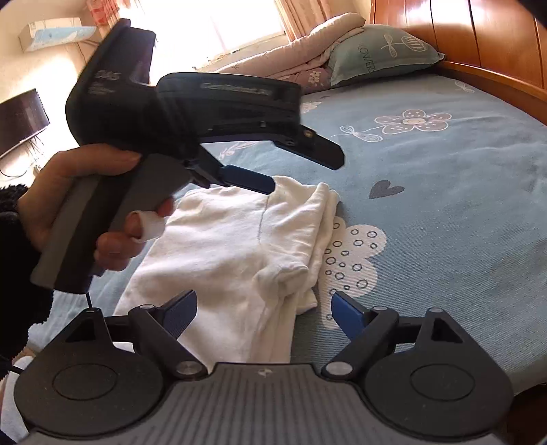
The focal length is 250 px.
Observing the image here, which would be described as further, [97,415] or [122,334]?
[122,334]

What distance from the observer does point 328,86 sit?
2.725 feet

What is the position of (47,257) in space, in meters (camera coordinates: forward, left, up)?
(0.103, 0.121, -0.012)

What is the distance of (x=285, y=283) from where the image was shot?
0.586 ft

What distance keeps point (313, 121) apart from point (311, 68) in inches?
19.36

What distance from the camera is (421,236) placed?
197 mm

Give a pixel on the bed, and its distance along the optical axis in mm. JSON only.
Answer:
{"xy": [444, 191], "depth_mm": 221}

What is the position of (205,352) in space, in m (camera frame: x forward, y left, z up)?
(0.176, 0.045, -0.089)

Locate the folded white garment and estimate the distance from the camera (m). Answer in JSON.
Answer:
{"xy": [235, 246], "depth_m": 0.233}

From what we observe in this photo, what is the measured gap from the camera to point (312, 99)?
74.7 centimetres

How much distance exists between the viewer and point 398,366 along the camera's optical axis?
0.171 ft

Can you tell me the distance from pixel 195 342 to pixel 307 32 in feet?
8.31

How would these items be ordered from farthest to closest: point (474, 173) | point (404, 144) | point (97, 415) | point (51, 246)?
point (404, 144) → point (474, 173) → point (51, 246) → point (97, 415)

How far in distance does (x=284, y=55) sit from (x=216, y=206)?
2.806 feet

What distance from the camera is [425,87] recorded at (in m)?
0.53

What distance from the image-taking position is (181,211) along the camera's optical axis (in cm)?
35.2

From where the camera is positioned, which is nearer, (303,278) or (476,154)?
(303,278)

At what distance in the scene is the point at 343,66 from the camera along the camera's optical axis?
2.268 ft

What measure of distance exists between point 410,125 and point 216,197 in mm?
361
